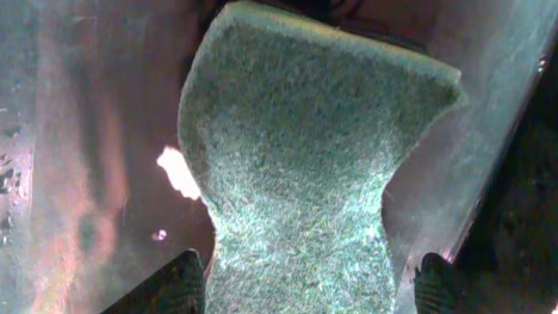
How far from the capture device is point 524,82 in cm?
12.0

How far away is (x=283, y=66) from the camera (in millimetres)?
91

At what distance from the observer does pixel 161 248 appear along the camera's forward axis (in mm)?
143

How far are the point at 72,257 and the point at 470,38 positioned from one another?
15.4 cm

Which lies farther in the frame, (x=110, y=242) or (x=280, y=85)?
(x=110, y=242)

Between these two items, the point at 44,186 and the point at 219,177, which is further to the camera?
the point at 44,186

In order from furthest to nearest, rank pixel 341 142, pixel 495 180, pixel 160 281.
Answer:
pixel 495 180 > pixel 341 142 > pixel 160 281

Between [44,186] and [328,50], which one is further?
[44,186]

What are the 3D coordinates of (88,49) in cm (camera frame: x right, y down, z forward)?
(-5.6, -3.2, 11.7)

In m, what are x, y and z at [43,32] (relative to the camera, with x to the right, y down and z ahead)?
(-0.069, -0.036, 0.116)

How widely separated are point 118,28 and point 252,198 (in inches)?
2.48

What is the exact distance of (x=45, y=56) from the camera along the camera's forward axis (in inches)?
4.68

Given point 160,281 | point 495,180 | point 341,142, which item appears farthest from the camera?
point 495,180

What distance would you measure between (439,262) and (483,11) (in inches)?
3.07

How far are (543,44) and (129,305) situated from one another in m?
0.132

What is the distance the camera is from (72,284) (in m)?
0.149

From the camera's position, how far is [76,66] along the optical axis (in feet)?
0.391

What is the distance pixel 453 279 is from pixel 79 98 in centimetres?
11.5

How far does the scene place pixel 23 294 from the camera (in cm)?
15.1

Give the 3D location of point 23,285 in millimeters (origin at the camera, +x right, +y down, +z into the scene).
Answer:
(-92, 46, 149)

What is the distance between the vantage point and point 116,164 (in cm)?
13.1

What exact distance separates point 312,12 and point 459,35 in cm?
4.6

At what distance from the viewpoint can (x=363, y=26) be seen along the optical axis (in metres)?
0.112
